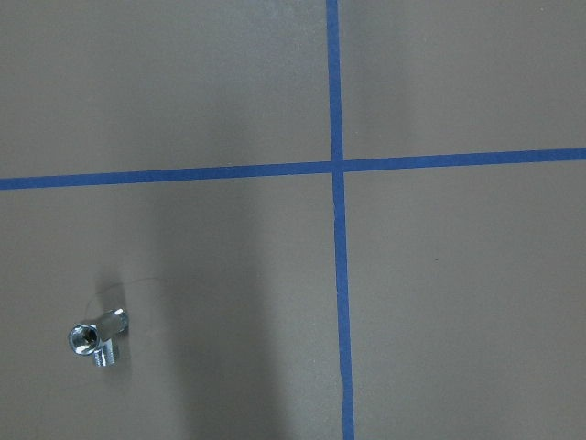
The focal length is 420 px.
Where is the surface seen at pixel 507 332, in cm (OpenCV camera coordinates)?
(18.7, 9.9, 36.8)

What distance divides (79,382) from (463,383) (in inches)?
13.56

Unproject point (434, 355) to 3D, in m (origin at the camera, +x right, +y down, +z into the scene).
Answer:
(0.124, 0.120, 0.371)

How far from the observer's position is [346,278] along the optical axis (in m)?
0.37

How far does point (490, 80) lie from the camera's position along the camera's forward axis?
360mm

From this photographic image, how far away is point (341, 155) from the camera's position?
367 millimetres

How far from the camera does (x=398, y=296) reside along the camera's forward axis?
370 millimetres

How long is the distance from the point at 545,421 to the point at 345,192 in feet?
0.88

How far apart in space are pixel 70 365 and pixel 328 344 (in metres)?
0.23

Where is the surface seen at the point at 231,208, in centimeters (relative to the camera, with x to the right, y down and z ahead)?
(-5.5, -0.9, 37.2)

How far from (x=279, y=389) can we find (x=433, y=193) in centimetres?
21.9

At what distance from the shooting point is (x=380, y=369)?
373 millimetres

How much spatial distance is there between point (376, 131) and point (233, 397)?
0.877 ft

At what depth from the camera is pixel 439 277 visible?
368 millimetres

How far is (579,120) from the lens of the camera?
35.9 cm

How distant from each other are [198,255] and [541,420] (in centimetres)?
33.6

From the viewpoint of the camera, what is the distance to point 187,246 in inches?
14.76

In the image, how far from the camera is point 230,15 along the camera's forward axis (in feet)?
1.20
